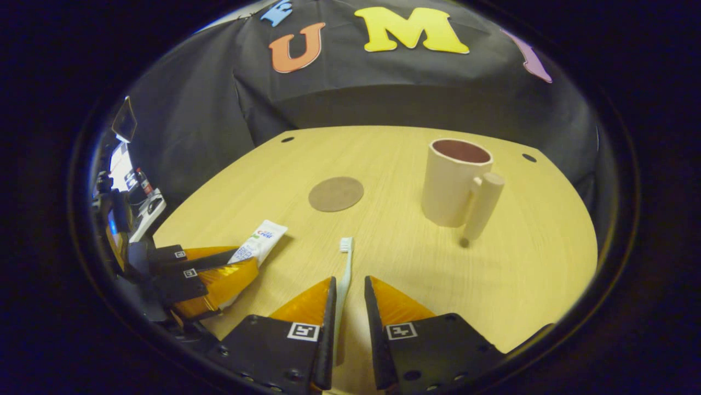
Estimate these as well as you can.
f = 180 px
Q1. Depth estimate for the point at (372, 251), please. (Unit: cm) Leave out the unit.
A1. 18.9

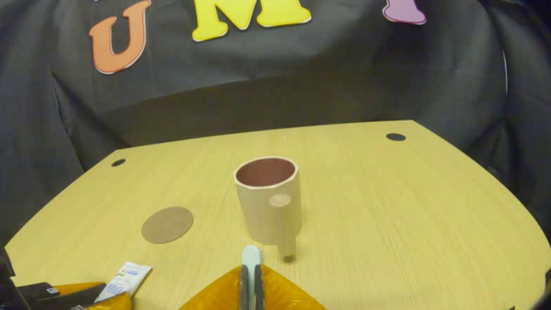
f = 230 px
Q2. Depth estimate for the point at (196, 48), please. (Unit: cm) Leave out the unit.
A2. 61.3

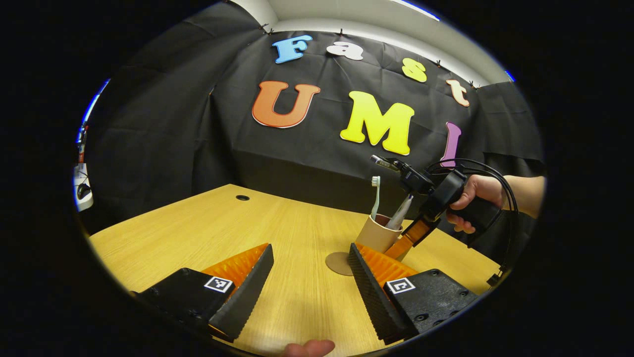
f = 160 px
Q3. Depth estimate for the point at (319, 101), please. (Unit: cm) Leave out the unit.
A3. 62.1

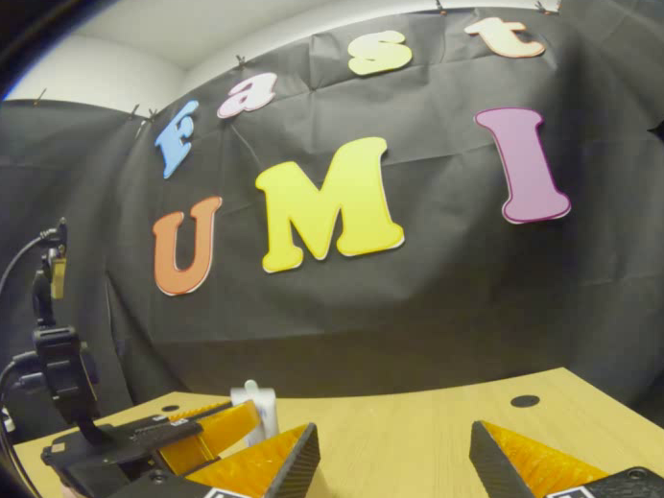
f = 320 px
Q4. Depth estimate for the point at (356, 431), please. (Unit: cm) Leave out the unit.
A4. 43.8

